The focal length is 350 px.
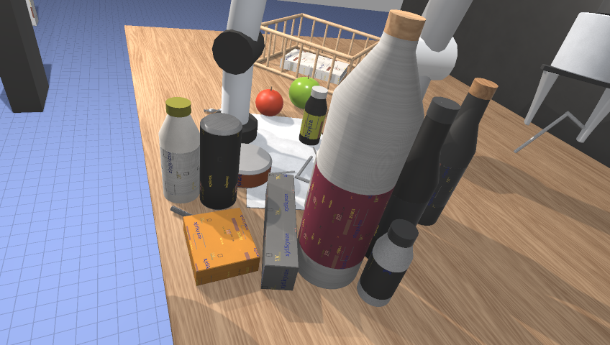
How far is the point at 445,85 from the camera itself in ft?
3.76

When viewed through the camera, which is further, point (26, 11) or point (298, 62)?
point (26, 11)

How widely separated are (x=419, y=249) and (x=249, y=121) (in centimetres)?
37.3

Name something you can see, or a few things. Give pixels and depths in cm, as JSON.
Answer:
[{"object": "book", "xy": [320, 68], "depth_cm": 98.3}, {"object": "box", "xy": [280, 234], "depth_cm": 42.2}, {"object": "bottle", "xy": [388, 263], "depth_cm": 37.5}]

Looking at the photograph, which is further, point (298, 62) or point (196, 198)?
point (298, 62)

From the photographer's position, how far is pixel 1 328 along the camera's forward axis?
89.3 cm

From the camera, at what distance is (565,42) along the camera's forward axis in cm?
40.0

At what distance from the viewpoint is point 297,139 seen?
2.282 ft

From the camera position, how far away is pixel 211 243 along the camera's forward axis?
0.42 metres

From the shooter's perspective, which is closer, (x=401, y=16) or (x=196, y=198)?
(x=401, y=16)

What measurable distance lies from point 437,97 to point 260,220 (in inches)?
11.29

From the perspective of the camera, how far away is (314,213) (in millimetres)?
377

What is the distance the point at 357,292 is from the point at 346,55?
59.9 centimetres

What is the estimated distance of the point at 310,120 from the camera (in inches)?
25.78

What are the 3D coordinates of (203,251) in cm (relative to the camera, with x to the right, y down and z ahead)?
(-11.9, 9.2, 40.5)

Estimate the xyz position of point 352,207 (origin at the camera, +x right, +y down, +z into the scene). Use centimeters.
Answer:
(4.8, 3.5, 34.6)

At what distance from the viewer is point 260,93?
0.73 metres

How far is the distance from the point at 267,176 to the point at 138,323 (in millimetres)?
711
